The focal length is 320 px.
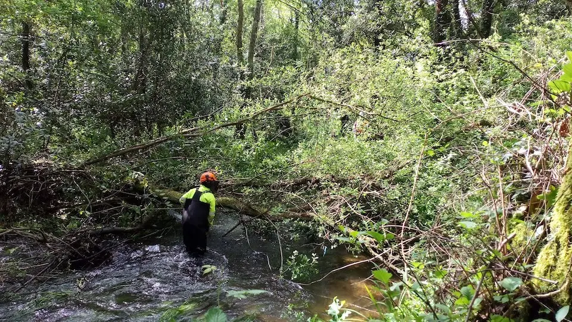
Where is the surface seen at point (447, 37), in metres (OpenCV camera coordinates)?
(5.86, -4.49, 11.52)

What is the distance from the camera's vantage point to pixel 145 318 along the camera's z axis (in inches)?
151

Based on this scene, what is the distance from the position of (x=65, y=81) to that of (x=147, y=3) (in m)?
2.88

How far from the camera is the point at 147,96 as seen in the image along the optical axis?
8289mm

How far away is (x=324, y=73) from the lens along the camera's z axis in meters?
9.90

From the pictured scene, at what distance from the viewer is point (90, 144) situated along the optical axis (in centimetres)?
637

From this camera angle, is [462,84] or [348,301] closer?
[348,301]

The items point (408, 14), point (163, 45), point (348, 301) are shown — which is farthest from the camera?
point (408, 14)

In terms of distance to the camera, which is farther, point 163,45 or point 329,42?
point 329,42

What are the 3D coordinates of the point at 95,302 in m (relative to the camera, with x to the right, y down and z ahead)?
(-2.52, 1.86, 4.18)

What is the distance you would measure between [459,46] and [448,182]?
8473mm

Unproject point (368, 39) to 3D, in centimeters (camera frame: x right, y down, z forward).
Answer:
(343, -503, 1316)

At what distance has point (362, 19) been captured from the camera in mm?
13242

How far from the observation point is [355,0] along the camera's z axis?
14.3 meters

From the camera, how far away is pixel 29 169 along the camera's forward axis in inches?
202

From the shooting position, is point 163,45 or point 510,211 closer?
point 510,211

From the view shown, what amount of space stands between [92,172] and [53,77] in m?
2.96

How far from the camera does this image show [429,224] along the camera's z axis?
14.4 ft

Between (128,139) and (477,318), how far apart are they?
7.34 meters

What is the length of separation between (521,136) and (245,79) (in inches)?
391

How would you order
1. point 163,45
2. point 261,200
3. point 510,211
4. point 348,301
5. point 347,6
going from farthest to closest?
point 347,6 > point 163,45 > point 261,200 > point 348,301 > point 510,211

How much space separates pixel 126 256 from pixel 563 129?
6.20 meters

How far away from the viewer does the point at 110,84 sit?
7.66m
